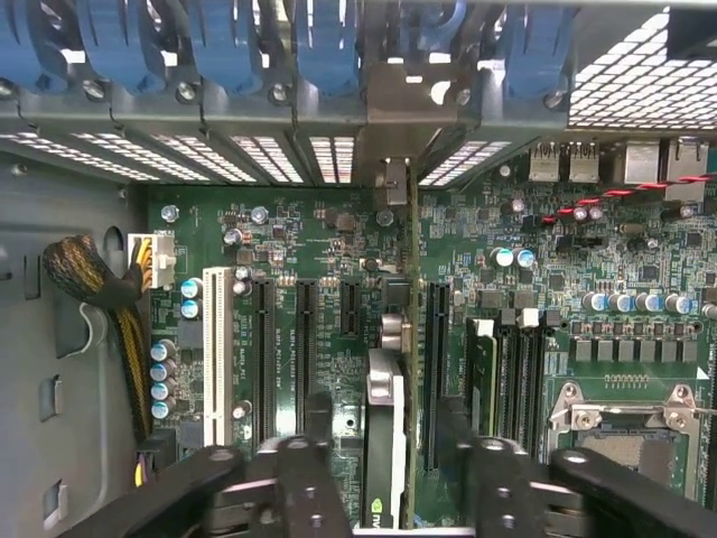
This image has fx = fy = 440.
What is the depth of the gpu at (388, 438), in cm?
14.3
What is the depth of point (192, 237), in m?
0.207
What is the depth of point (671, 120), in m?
0.160
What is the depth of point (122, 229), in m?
0.194
